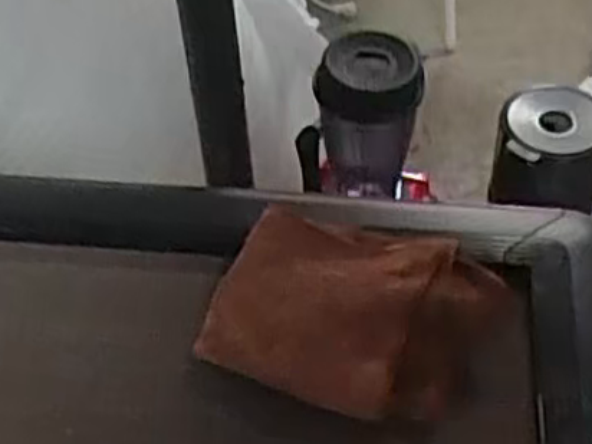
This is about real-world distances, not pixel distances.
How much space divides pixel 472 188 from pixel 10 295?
1.324 meters

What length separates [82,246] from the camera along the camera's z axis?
73.1 cm

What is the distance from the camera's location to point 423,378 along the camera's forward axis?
613 mm

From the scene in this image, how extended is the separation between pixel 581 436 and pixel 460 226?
180 millimetres

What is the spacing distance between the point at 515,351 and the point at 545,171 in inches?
27.00

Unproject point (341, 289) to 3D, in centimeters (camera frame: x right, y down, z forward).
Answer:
(3.0, 4.5, 63.6)

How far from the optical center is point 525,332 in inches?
24.56

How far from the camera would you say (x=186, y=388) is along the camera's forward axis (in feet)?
2.071

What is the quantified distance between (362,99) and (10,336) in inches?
28.86

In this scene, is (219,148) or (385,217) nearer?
(385,217)

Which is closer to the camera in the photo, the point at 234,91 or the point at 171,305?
the point at 171,305

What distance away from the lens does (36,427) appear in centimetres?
63.0

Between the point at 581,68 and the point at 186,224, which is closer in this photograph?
the point at 186,224

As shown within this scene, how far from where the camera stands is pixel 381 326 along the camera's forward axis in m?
0.619

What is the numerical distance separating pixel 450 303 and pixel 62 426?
0.263 meters

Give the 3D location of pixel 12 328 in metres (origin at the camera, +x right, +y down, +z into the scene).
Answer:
(-0.195, 0.073, 0.671)

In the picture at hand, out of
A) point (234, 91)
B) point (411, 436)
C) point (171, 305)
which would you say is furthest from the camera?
point (234, 91)

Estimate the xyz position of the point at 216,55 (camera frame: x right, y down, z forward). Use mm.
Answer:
(-110, -231, 1325)

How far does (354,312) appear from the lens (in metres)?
0.623

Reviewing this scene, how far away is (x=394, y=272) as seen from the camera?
63.4 centimetres

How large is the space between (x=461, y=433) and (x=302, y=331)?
0.395ft

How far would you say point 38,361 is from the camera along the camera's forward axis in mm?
655

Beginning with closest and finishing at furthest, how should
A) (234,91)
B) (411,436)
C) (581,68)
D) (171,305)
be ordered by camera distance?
(411,436) < (171,305) < (234,91) < (581,68)
